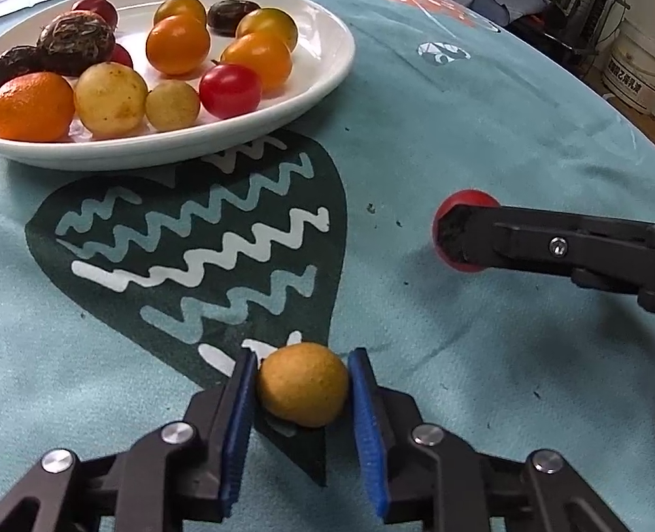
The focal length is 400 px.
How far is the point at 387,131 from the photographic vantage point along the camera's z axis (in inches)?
8.71

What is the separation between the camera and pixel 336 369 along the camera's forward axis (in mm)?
114

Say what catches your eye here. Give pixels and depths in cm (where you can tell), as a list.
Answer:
- tomato (464, 199)
- small yellow-brown fruit (303, 383): 10.9 cm
- bucket (634, 66)
- white oval plate (320, 77)

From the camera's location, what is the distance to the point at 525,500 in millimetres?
64

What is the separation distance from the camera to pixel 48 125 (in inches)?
5.69

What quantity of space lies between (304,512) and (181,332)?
0.072 meters

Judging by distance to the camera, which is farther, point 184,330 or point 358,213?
point 358,213

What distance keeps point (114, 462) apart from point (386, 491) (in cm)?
5.7

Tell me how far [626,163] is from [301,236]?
0.298 m

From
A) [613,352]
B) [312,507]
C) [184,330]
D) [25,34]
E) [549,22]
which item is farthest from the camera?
[549,22]

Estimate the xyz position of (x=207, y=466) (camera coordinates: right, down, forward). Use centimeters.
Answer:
(-2.4, 4.1, 7.2)

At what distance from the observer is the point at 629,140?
1.032 ft

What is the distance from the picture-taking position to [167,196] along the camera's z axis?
0.545ft

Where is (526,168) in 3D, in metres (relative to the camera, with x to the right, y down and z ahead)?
(0.128, -0.061, 0.229)

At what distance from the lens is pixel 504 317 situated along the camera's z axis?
0.161 meters

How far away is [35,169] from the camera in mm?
157

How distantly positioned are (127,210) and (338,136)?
0.116 metres

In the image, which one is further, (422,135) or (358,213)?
(422,135)
